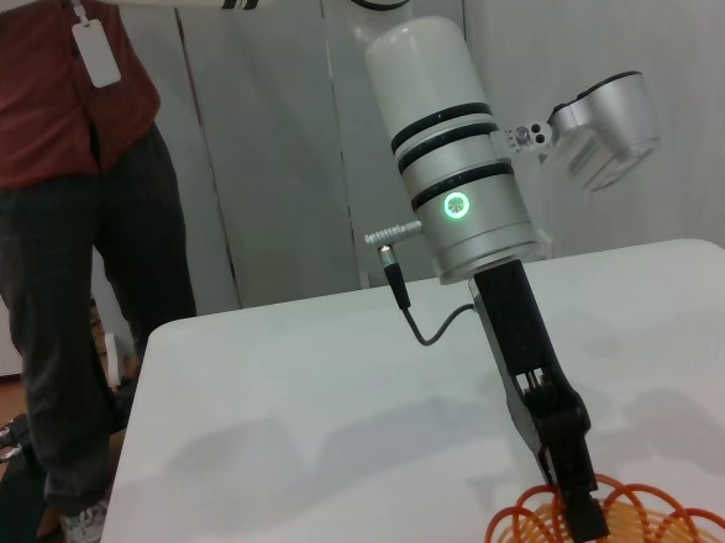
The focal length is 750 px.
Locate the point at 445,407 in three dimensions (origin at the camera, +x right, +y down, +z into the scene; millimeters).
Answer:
(64, 106, 582)

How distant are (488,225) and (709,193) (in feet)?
2.444

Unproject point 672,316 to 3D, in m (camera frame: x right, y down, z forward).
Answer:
(0.285, 0.041, 0.688)

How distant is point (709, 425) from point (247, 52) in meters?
1.652

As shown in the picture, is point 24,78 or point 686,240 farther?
point 24,78

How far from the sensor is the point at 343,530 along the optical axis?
1.540 feet

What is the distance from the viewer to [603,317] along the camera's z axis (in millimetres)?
696

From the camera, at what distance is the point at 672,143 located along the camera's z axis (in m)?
1.084

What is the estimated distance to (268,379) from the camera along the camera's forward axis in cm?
64.3

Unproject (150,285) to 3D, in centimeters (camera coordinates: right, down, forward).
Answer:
(-41.2, 2.8, 146.4)

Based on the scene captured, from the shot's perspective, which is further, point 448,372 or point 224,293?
point 224,293

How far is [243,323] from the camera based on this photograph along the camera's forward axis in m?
0.744

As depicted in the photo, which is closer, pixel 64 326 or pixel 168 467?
pixel 168 467

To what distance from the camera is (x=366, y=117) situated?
6.676 feet

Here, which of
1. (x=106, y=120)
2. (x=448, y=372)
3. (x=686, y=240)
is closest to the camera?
(x=448, y=372)

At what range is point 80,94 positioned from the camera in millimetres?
1205

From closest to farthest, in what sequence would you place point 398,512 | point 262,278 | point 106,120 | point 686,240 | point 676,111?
point 398,512 < point 686,240 < point 676,111 < point 106,120 < point 262,278

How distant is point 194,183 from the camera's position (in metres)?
2.064

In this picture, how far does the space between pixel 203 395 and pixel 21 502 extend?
114.5 cm

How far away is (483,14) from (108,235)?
1047 millimetres

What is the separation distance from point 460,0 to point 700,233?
114.0cm

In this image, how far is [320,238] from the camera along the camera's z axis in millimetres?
2168

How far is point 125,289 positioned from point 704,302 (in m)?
1.094
